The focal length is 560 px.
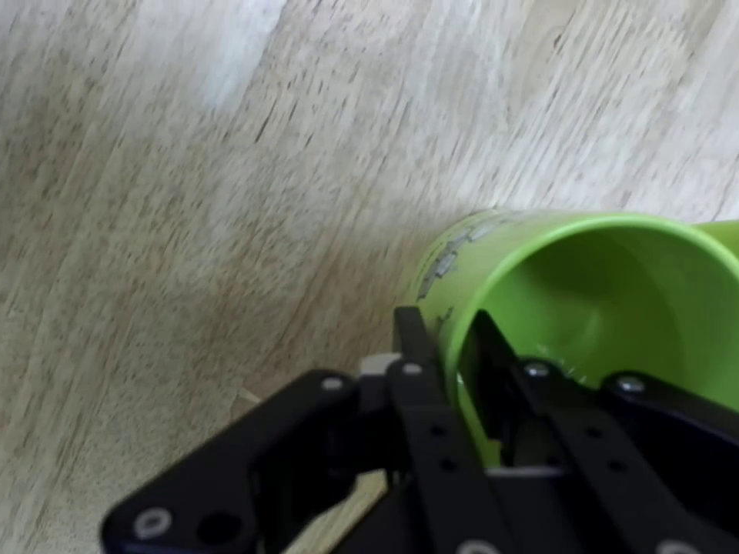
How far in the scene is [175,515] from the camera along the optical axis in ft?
0.27

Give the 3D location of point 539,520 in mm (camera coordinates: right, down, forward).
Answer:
(26, 37, 87)

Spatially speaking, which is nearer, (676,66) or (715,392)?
(715,392)

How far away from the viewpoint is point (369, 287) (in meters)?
0.23

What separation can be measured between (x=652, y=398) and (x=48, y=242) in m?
0.22

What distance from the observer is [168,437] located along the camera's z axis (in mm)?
241

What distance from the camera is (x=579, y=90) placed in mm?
228

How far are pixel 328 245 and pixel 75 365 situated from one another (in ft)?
0.39

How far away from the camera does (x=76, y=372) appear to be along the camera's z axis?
0.771ft

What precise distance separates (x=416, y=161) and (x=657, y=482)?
164 millimetres

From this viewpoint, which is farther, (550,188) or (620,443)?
(550,188)

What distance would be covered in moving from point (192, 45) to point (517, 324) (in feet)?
0.56

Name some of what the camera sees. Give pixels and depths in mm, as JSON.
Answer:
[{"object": "cup", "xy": [617, 308], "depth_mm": 213}]

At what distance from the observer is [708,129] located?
0.23m

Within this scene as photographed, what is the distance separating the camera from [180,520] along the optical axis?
0.08m

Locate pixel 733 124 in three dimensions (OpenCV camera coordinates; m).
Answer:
(0.145, -0.061, 0.233)

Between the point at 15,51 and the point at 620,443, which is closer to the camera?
the point at 620,443

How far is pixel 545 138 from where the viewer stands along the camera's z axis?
0.23 m
